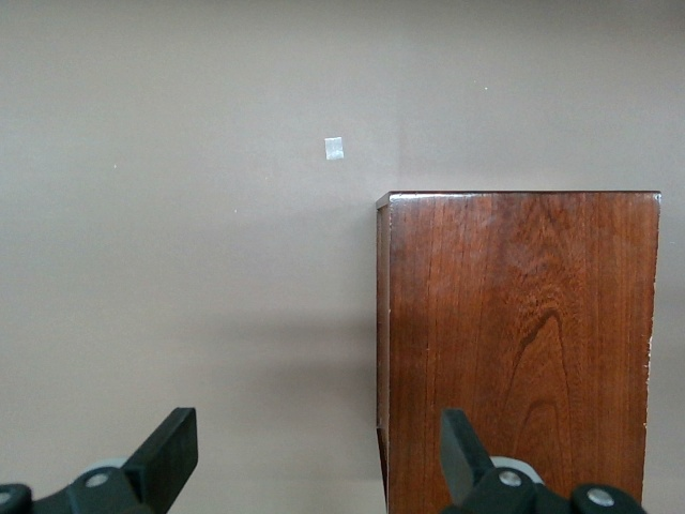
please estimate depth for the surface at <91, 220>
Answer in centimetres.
59.3 cm, roughly.

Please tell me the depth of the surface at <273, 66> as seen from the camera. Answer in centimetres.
57.0 cm.

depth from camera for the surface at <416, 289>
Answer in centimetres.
39.4 cm from the camera.

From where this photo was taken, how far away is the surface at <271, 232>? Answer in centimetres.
Looks like 59.4 cm.

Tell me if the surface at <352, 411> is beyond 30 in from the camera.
nope

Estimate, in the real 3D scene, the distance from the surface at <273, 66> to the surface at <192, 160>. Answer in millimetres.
My estimate is 172 mm.

